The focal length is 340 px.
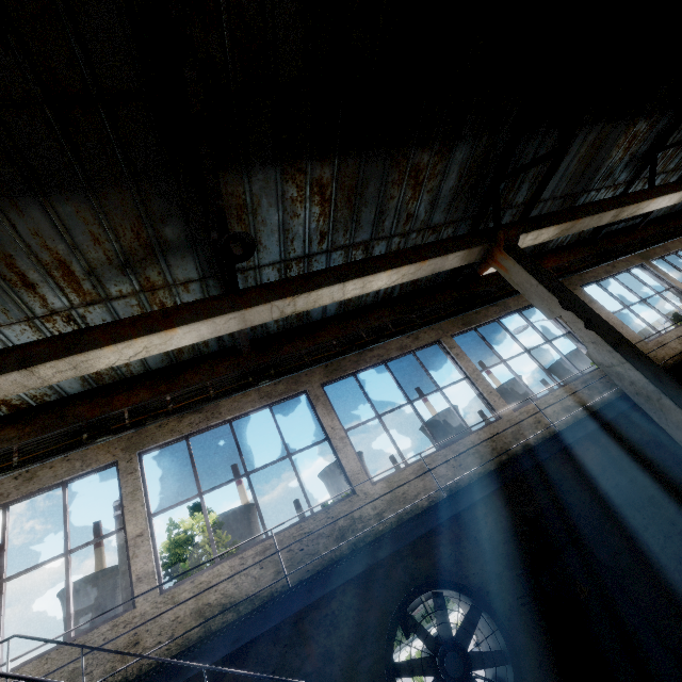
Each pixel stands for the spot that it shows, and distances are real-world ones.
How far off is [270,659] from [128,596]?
20.1ft

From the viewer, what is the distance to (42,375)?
15.5ft

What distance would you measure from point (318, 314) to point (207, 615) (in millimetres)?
6666

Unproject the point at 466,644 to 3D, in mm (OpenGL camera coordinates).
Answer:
(2075, -5025, -5652)

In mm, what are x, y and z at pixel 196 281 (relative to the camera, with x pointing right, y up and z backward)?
(-2905, 1190, -6859)

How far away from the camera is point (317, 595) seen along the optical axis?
395cm

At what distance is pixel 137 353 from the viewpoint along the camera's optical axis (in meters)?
5.22

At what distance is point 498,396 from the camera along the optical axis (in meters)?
8.68

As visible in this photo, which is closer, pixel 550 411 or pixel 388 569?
pixel 388 569

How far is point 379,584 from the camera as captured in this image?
605 cm

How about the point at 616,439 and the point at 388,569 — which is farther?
the point at 616,439

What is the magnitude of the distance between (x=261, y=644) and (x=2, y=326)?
6.76m

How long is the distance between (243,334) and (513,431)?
6.60 m

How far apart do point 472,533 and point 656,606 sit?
3.45 metres

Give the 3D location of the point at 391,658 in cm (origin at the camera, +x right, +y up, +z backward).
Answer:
(80, -502, -540)

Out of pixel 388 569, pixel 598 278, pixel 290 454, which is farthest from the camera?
pixel 598 278

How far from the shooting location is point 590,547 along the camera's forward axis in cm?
678

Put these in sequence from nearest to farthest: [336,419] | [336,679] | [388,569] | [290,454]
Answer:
[336,679] < [388,569] < [290,454] < [336,419]

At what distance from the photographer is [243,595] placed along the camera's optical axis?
18.9ft

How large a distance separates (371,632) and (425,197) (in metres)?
8.65

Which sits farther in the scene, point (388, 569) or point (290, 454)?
point (290, 454)

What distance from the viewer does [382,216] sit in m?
7.83

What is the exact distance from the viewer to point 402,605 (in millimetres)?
5816
